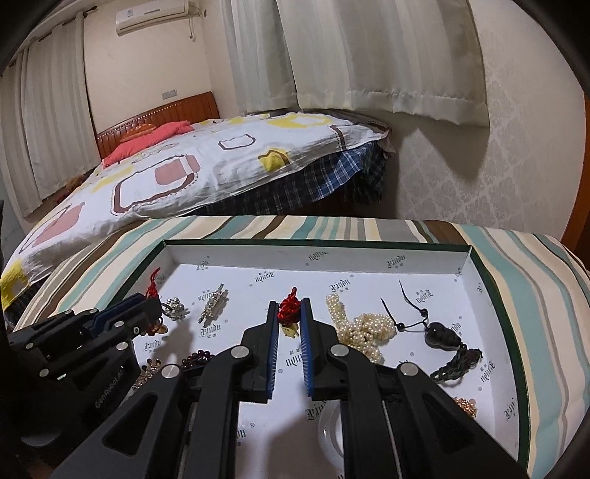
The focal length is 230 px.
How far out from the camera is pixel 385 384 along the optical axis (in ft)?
0.20

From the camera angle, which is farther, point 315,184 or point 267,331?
point 315,184

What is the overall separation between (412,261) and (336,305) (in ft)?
0.27

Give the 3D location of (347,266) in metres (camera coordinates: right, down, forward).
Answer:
(0.056, 0.012, 0.204)

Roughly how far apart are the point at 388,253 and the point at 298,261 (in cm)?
8.4

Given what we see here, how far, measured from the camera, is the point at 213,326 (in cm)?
17.9

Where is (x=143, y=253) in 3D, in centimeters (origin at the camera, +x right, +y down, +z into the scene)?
(-21.7, 0.0, 29.2)

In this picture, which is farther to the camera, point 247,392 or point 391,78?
point 391,78

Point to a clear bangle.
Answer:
(332, 423)

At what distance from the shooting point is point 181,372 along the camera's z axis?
0.200ft

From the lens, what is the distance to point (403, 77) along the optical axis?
0.48m

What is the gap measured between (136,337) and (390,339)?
0.23 m

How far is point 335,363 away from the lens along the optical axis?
0.07 m

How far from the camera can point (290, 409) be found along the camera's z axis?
0.12m

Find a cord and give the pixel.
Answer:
(440, 333)

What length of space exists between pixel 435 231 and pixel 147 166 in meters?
0.80

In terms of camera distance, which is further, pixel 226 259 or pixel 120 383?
pixel 226 259

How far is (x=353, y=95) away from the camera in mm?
610

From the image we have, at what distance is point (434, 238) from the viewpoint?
0.24 metres

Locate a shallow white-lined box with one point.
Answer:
(316, 254)

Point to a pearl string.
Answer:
(364, 327)
